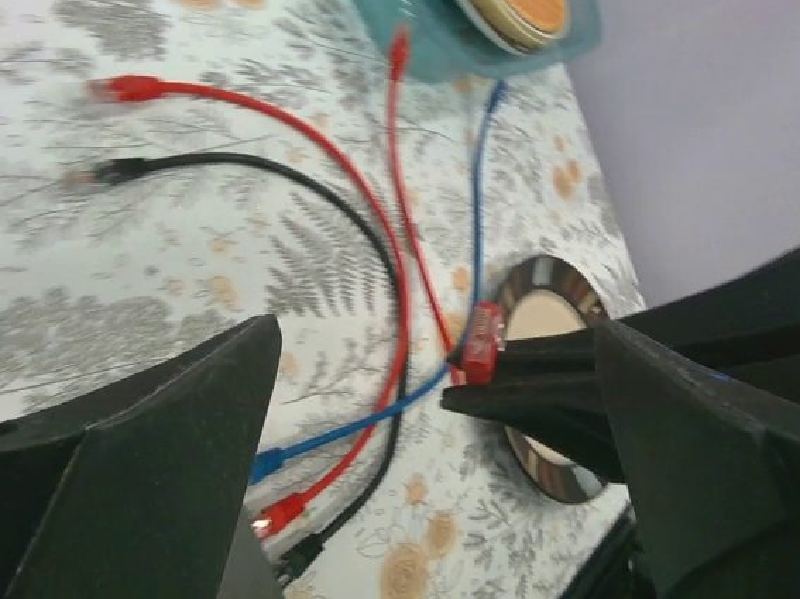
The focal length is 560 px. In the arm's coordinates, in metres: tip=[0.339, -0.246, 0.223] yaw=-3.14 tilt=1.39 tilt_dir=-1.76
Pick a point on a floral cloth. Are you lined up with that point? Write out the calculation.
Floral cloth: pixel (120, 275)
Going straight down, the gripper lands at: (152, 414)
Offset right in the picture: about -0.032 m
Offset up in the picture: about 0.066 m
Picture right, in the arm's axes = (cos(yaw), sin(yaw)) = (cos(-3.14), sin(-3.14)) = (-1.000, -0.002)
Picture up, in the arm's axes = (-sin(yaw), cos(yaw)) = (0.002, -1.000)
Move = offset right * picture right + offset up * picture up = -0.032 * (-1.000, -0.002) + 0.066 * (0.002, -1.000) = (0.032, -0.066) m
Goal = tip + move = (0.339, -0.246) + (0.032, -0.066) = (0.371, -0.312) m
Length of the move = sqrt(0.032^2 + (-0.066)^2) = 0.073 m
Lined up (within 0.02 m)? 0.073 >= 0.02, so no
